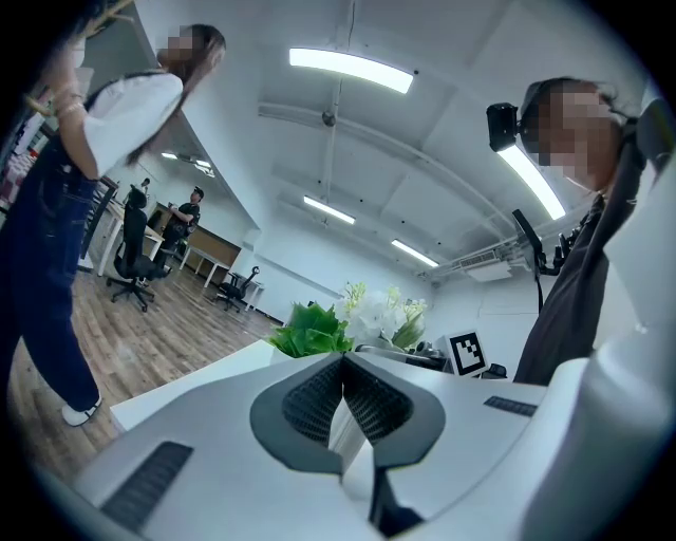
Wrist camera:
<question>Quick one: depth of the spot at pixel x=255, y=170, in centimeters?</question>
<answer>298 centimeters</answer>
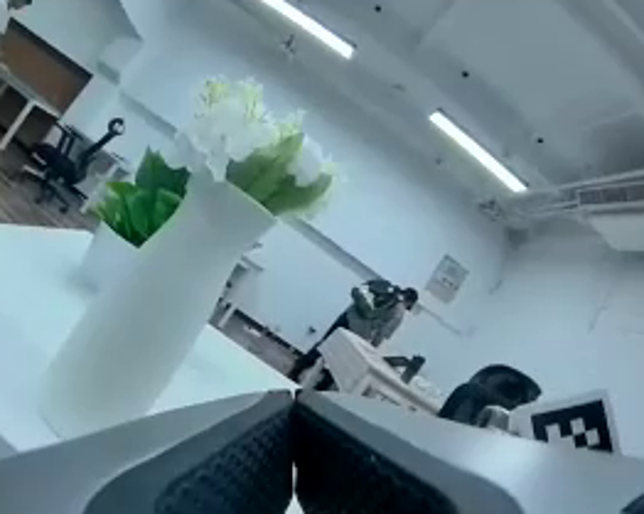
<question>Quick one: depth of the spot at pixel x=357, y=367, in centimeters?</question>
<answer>215 centimeters</answer>
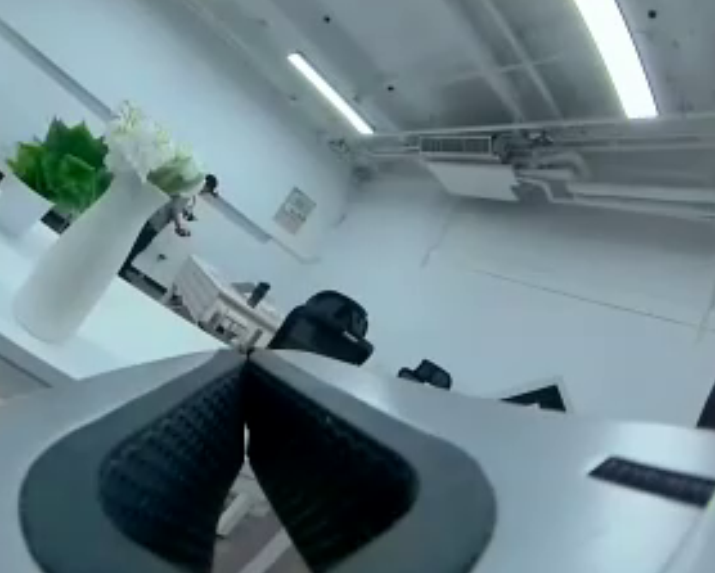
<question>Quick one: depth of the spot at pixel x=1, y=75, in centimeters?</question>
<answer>240 centimeters</answer>
